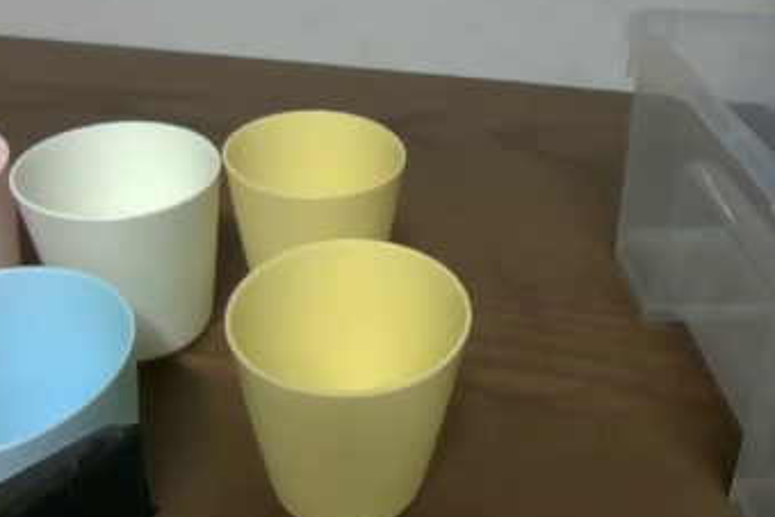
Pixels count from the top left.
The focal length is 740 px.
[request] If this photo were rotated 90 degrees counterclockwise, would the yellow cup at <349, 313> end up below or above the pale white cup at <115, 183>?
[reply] Above.
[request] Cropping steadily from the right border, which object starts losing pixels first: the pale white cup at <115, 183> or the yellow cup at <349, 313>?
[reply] The yellow cup.
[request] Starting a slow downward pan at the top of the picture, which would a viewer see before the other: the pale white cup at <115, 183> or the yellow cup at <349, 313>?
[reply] The pale white cup.
